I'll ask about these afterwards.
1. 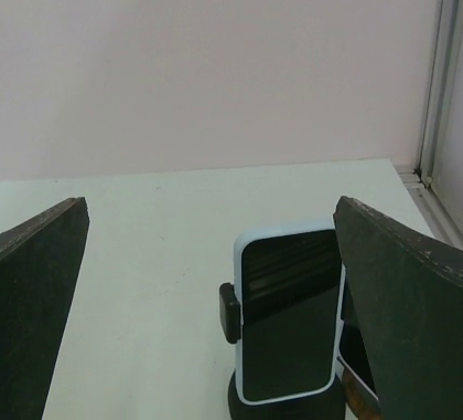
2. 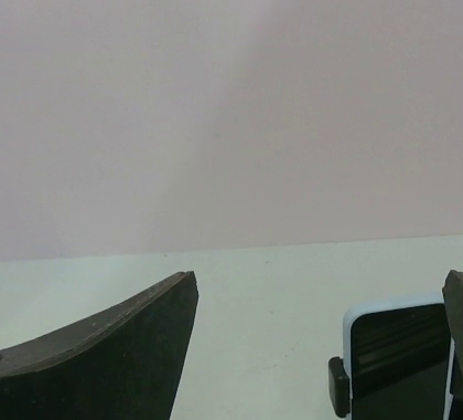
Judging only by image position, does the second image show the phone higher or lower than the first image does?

Lower

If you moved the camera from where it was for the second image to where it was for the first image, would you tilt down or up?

Down

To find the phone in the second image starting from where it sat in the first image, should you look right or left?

Right

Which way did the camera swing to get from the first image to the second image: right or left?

Left

